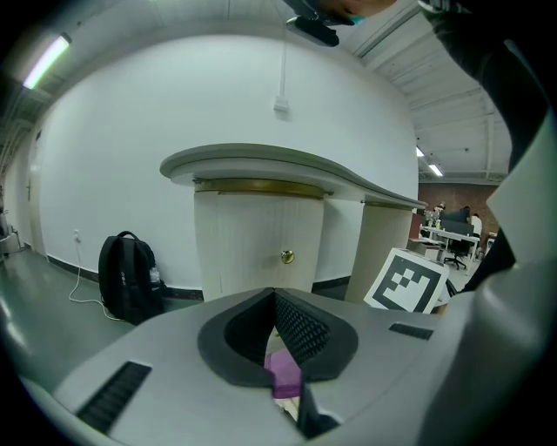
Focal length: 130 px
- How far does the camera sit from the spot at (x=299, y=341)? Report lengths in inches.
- About 2.8 in
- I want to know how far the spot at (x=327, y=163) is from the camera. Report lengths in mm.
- About 173 mm
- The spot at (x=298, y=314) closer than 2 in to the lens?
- No
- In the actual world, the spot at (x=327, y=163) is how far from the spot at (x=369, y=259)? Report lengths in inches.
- About 27.1 in
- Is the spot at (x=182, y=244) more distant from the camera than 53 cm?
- Yes
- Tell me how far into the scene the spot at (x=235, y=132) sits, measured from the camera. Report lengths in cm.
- About 65.2 cm
